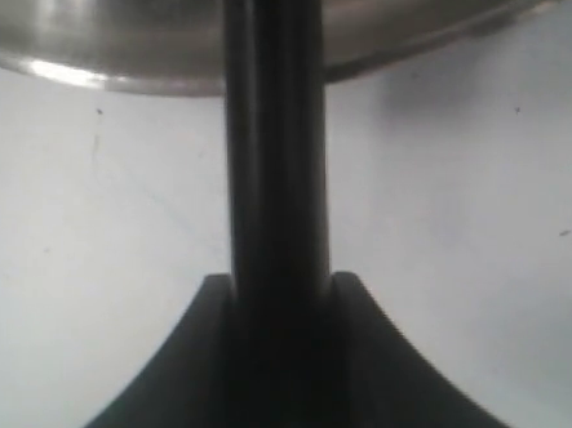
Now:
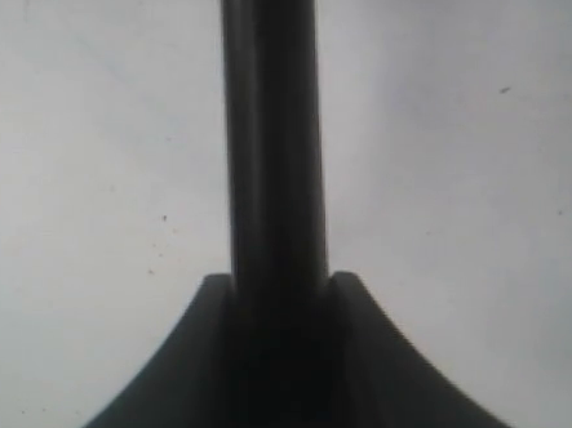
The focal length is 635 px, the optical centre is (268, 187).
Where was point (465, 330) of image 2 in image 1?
out of view
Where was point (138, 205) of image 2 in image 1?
hidden
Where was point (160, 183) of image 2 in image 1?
hidden
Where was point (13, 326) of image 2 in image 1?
out of view
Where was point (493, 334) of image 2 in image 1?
out of view
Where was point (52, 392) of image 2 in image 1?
out of view
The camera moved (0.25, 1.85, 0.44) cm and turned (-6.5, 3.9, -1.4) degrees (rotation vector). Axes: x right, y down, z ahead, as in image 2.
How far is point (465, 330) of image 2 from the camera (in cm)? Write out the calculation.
Same point in image 1: out of view, so can't triangulate
Depth by eye: about 15.4 cm
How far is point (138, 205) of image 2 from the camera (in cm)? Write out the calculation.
Same point in image 1: hidden, so can't triangulate
Depth by eye: about 15.3 cm
